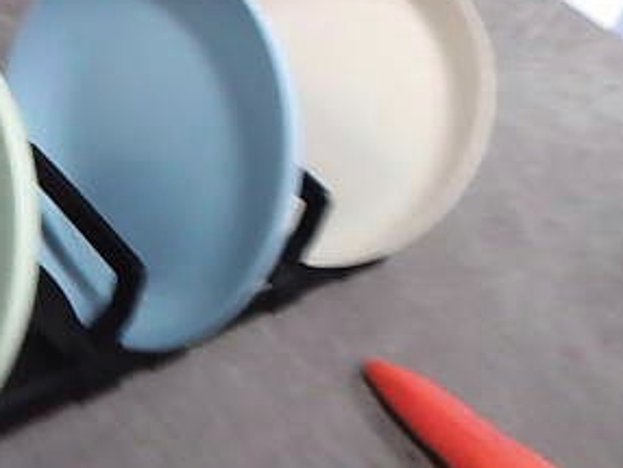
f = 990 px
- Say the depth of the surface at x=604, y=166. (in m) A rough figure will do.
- 0.84 meters
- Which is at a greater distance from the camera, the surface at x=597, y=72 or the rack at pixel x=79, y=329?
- the surface at x=597, y=72
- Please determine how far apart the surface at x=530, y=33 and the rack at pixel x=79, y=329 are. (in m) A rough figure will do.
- 0.65 meters
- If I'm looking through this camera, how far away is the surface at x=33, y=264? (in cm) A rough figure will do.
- 35 centimeters
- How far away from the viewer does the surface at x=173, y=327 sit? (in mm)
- 494 millimeters
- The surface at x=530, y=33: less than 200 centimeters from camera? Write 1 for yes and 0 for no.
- 1
